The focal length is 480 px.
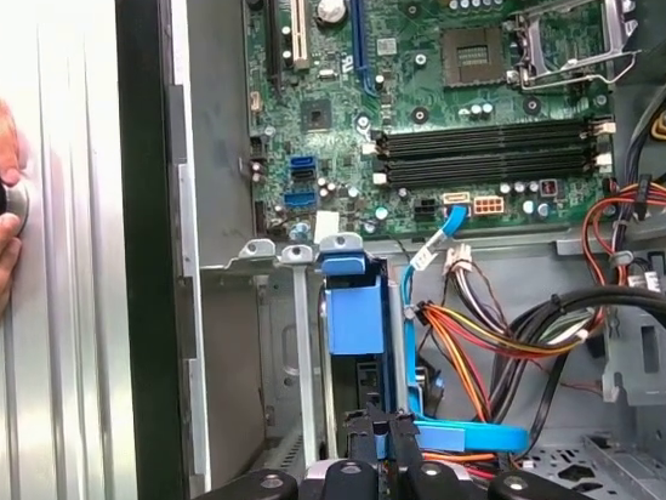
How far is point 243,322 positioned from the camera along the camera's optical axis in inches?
12.37

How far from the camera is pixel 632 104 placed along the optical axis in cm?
31.9

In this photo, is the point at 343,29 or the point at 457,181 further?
the point at 343,29

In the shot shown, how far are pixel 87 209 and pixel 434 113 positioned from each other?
0.898 feet

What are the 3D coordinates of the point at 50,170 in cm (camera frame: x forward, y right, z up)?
(38.6, -22.4, 6.3)

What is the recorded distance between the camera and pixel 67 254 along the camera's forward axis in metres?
0.38

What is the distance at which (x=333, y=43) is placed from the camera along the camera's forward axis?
34.1 cm

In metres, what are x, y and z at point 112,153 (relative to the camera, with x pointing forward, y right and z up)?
(0.381, -0.173, 0.075)

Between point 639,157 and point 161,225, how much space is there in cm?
30.7

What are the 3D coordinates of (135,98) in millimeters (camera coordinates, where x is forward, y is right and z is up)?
(188, -76, 58)

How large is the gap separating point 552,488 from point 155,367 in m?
0.14

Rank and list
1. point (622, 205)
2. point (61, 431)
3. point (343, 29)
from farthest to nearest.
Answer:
1. point (61, 431)
2. point (343, 29)
3. point (622, 205)

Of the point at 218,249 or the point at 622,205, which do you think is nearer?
the point at 218,249

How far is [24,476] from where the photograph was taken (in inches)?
14.67

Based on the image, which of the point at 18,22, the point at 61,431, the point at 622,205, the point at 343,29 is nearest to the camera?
the point at 622,205

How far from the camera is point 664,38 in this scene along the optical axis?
0.26 meters

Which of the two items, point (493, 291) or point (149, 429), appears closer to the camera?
point (149, 429)

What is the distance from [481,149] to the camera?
0.32m

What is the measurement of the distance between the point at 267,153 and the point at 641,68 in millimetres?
249

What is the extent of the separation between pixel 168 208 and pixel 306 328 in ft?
0.23

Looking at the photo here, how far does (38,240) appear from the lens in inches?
15.08

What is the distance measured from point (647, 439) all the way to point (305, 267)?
256mm

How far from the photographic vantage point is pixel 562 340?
267 millimetres
